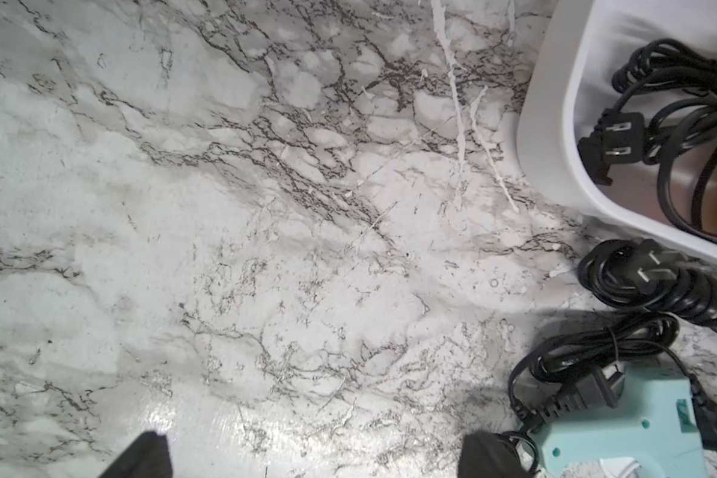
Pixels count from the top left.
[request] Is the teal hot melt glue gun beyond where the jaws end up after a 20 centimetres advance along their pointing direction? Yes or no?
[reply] no
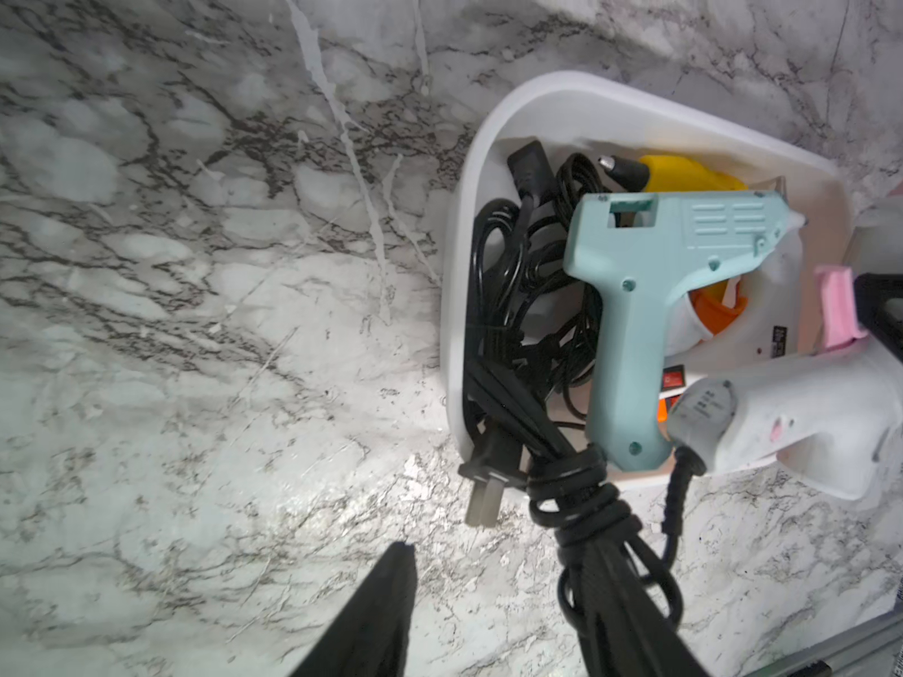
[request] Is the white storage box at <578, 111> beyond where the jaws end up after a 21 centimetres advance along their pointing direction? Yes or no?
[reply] no
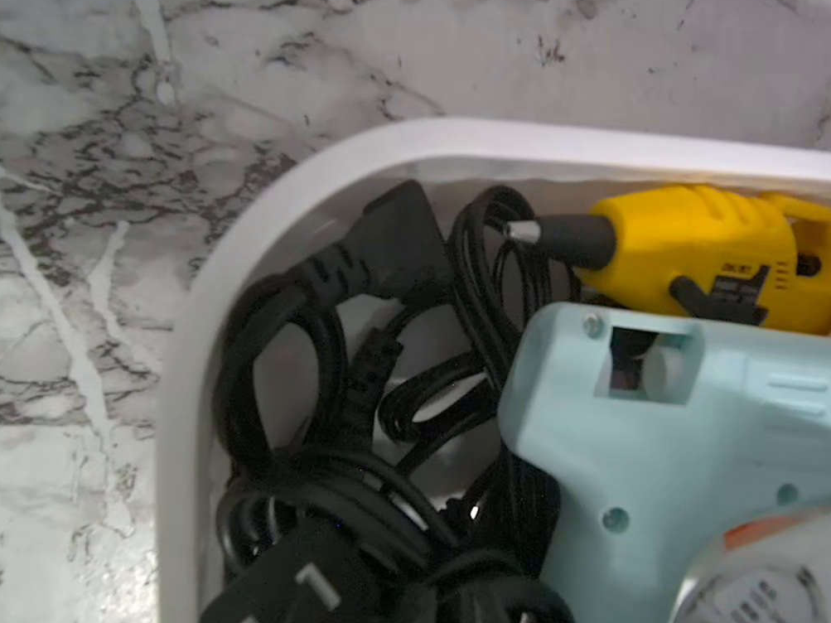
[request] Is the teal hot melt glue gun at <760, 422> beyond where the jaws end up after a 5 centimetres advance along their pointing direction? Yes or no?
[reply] no
